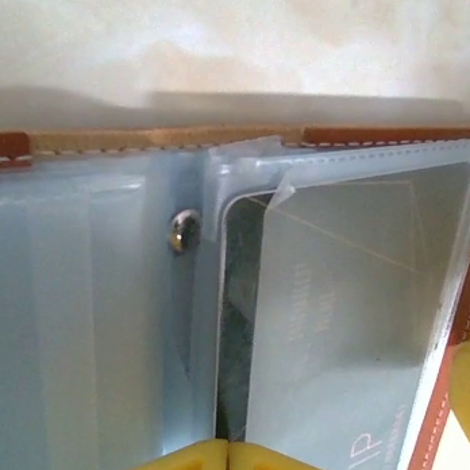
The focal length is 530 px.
fingertip distance (the card holder located at [12, 342]) (centimetres) = 4
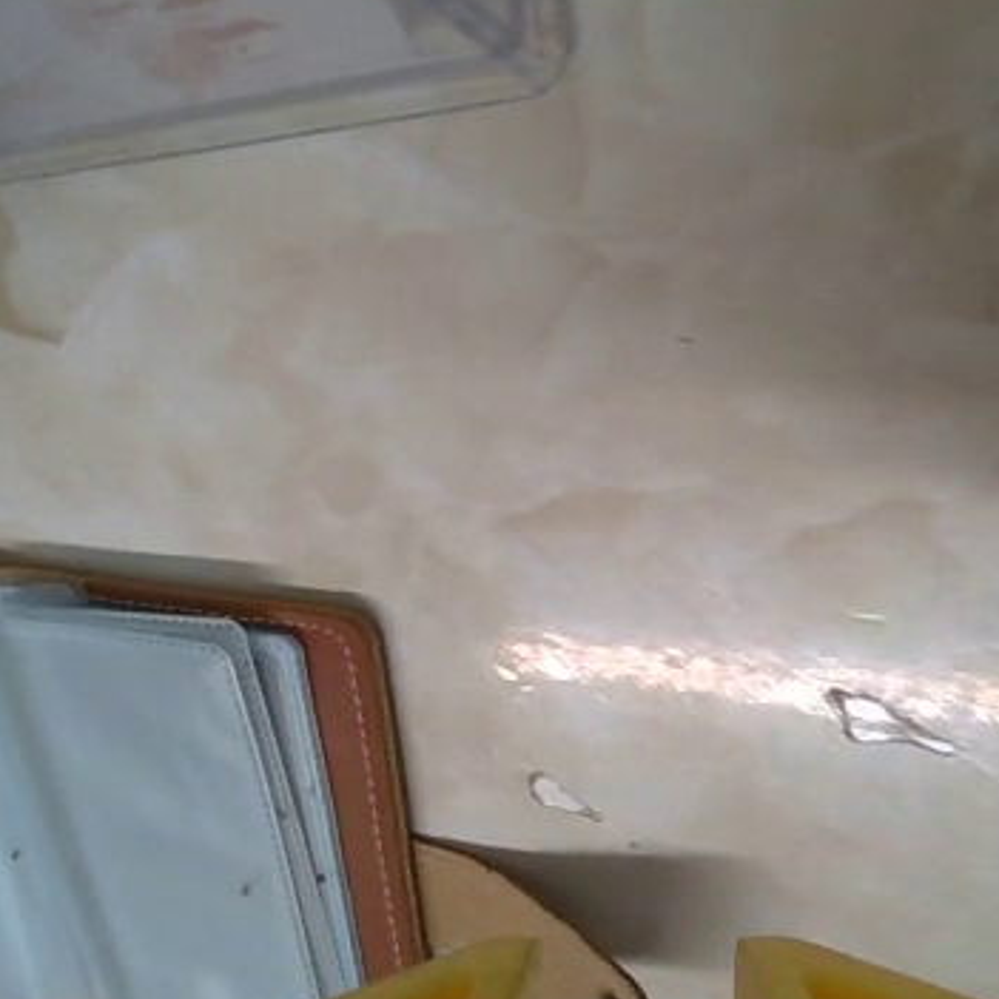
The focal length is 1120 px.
fingertip distance (the strap located at [473, 903]) (centimetres) = 10
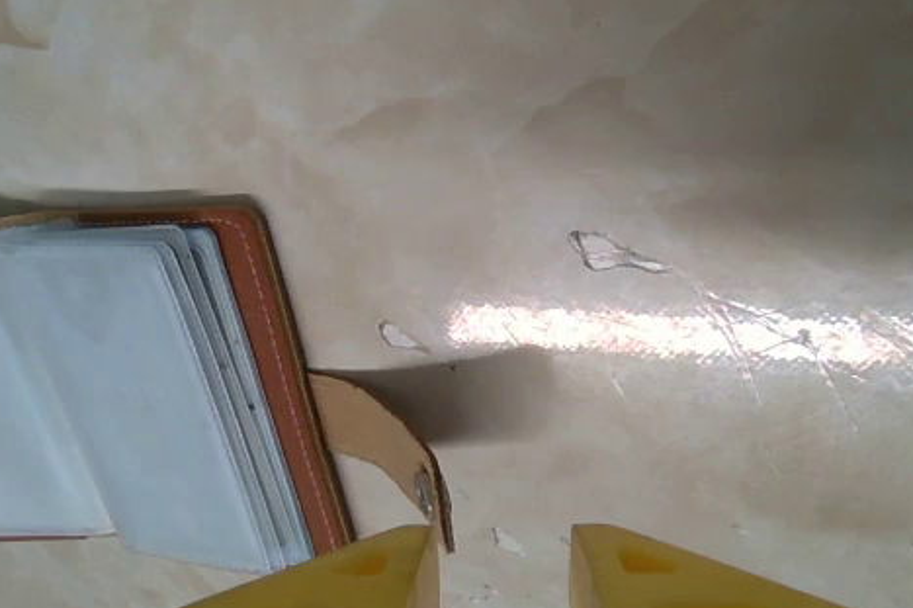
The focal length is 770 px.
fingertip distance (the wallet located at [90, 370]) (centimetres) = 15
